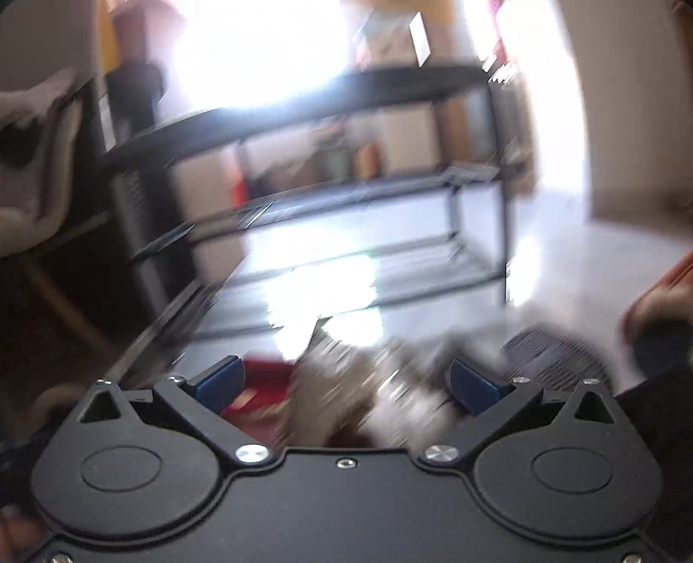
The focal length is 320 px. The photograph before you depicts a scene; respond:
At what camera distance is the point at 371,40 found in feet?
7.579

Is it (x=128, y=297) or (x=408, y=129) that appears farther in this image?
(x=408, y=129)

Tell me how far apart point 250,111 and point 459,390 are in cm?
51.3

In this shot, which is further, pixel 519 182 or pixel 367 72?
pixel 519 182

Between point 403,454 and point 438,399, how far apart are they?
0.980 feet

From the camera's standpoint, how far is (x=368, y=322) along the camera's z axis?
0.680 meters

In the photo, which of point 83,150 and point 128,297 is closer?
point 83,150

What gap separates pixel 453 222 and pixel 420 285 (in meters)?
0.229

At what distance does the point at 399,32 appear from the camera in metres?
2.264

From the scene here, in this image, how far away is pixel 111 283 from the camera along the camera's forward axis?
0.736 meters

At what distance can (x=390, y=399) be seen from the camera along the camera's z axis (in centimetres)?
36.6

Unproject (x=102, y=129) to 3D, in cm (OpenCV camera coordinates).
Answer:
(-58.4, -36.4, 54.6)

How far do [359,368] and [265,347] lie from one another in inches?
11.97

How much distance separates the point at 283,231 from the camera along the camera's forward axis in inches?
63.51

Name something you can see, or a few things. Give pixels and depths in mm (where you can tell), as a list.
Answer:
- pale sneaker (409, 404): 350 mm
- dark ribbed shoe (555, 351): 364 mm
- red slippers (260, 381): 499 mm
- rack (347, 195)

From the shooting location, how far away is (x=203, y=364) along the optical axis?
0.642 m

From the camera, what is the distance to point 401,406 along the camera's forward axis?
0.349 m

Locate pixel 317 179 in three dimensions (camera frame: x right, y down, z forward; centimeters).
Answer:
(-27.8, -98.2, 302.9)
